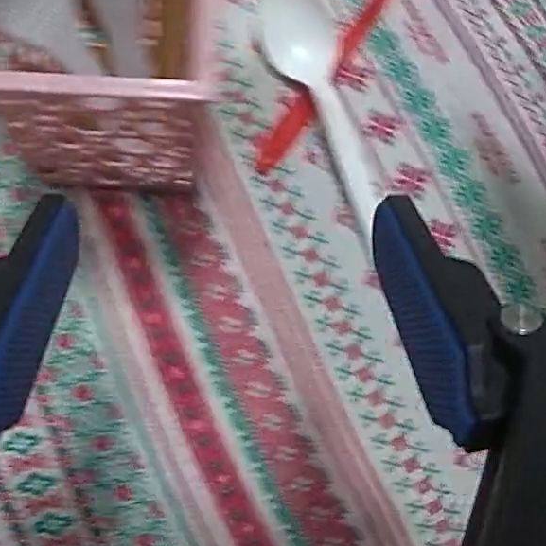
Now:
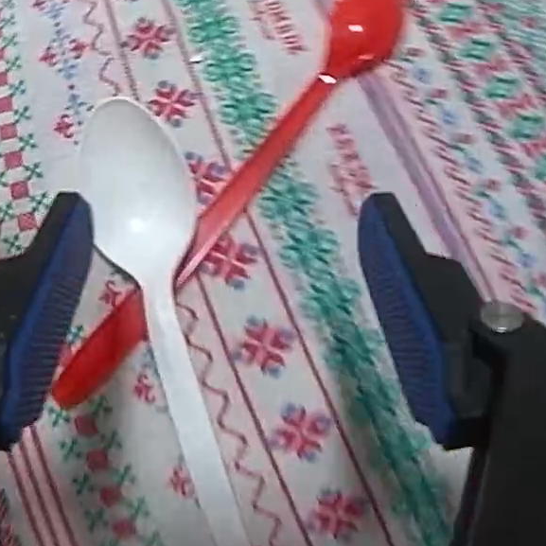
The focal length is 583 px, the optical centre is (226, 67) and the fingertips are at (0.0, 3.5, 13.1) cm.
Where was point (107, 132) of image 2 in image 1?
out of view
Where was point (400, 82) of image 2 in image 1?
out of view
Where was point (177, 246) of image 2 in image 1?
[328, 63]
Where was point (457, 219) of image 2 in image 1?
[485, 59]
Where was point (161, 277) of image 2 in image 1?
[321, 79]
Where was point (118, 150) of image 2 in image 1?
[278, 7]
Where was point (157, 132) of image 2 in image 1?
out of view
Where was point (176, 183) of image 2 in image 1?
[322, 25]
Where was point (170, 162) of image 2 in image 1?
[316, 13]
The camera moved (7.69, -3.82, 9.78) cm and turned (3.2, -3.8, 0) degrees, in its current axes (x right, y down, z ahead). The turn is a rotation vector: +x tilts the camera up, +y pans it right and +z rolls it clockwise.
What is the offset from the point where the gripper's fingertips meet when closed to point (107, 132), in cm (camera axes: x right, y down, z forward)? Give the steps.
Match in image 1: out of view, so can't triangulate
Depth by eye ≈ 17.8 cm
Right of the camera = (x - centre x) × depth / focal length = (107 - 226) × 17.8 / 583 = -3.6 cm
Down from the camera = (y - centre y) × depth / focal length = (132 - 67) × 17.8 / 583 = 2.0 cm
Offset = (right, down, depth) - fingertips = (-3.6, 2.0, 17.8) - (0.0, 3.5, 13.1) = (-3.6, -1.5, 4.7) cm
Between the fingers? no
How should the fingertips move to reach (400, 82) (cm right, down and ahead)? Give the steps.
Match in image 1: out of view, so can't triangulate
Depth by eye ≈ 20.0 cm
Right of the camera ≈ 6.2 cm
Down from the camera ≈ 0.6 cm
Offset = (right, down, depth) - fingertips = (6.2, 0.6, 20.0) - (0.0, 3.5, 13.1) = (6.2, -2.9, 6.9) cm
Between the fingers? no
